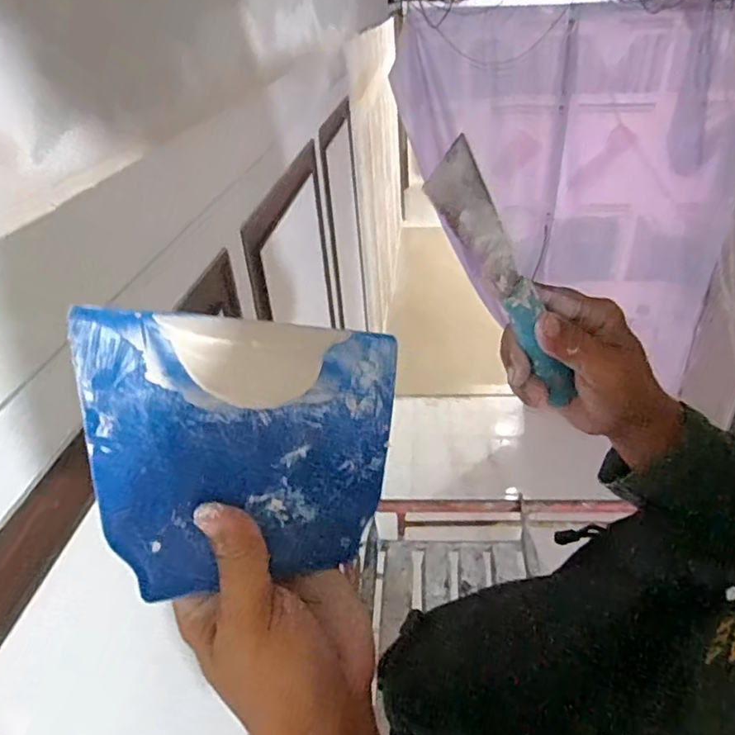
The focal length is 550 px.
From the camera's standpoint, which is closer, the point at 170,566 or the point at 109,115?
the point at 170,566

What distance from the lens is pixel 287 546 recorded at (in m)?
0.288

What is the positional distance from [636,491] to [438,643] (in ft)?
0.586

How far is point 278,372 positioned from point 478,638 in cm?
23.0

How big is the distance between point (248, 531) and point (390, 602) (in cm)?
133.1

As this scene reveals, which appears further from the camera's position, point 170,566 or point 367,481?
point 367,481

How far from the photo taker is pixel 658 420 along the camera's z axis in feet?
1.246

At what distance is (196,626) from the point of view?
10.22 inches

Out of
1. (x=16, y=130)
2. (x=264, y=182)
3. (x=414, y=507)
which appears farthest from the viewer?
(x=414, y=507)

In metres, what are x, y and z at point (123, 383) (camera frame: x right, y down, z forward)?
(-0.107, 0.007, 0.254)

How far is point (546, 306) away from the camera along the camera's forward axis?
0.339 metres

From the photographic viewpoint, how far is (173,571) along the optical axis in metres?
0.257

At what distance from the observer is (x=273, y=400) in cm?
29.1

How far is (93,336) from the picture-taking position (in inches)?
9.87

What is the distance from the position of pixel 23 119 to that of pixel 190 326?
0.110m

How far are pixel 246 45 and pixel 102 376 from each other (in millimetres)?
428

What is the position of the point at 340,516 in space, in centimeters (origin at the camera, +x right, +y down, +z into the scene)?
(-1.3, 8.1, 30.6)

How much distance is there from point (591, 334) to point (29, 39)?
325 mm

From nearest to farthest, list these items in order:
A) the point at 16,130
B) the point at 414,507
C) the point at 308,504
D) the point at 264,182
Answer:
the point at 16,130 → the point at 308,504 → the point at 264,182 → the point at 414,507

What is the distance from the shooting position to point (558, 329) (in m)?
0.325

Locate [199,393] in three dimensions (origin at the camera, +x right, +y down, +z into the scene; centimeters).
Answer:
(-7.9, 1.2, 27.0)

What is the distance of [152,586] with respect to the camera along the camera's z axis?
0.833ft

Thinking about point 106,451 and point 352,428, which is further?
point 352,428
